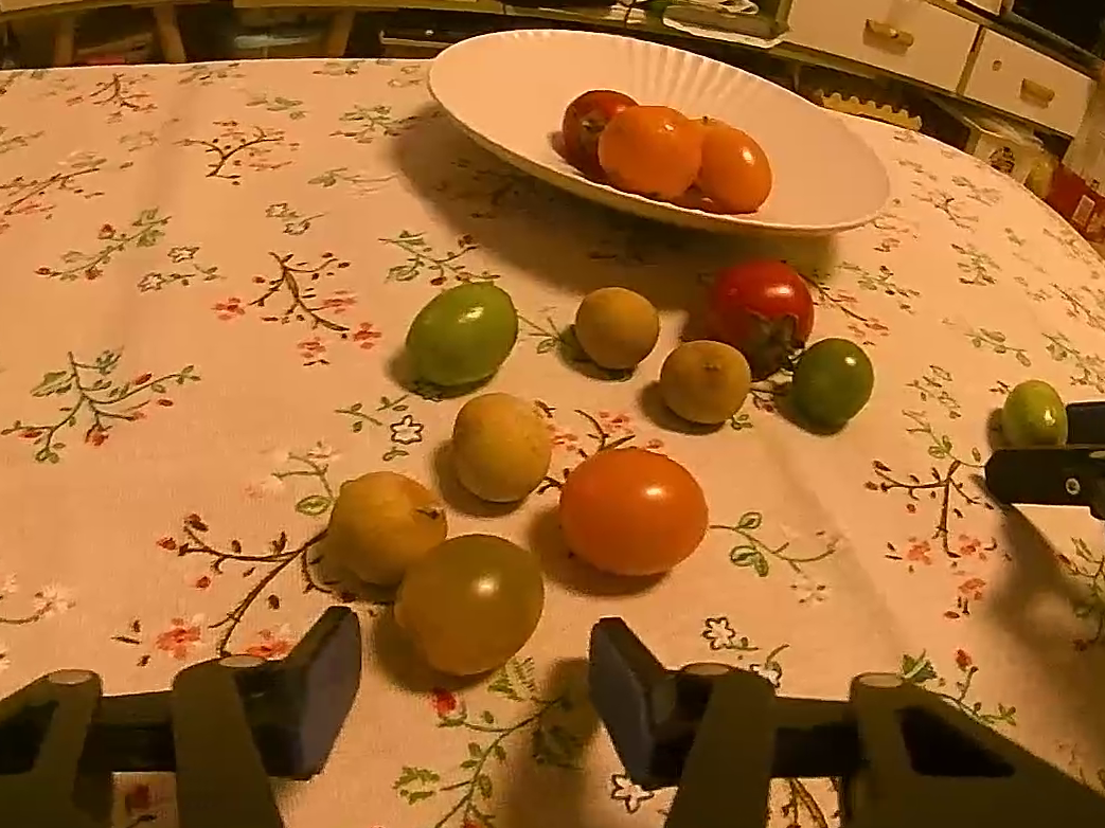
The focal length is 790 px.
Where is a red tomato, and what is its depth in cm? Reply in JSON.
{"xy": [760, 300], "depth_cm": 24.0}
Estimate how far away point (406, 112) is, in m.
0.373
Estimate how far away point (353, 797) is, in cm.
14.4
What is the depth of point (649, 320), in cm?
24.0
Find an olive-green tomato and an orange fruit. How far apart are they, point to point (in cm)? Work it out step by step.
Olive-green tomato: pixel (459, 339), depth ≈ 22.1 cm
Orange fruit: pixel (647, 147), depth ≈ 28.9 cm
Gap in the image plane ≈ 11.4 cm
Depth gap = 28.9 − 22.1 = 6.8 cm
Total distance = √(gap in the image plane² + depth gap²) = √(11.4² + 6.8²) = 13.3 cm
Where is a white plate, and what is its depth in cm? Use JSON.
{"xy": [506, 85], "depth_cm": 35.2}
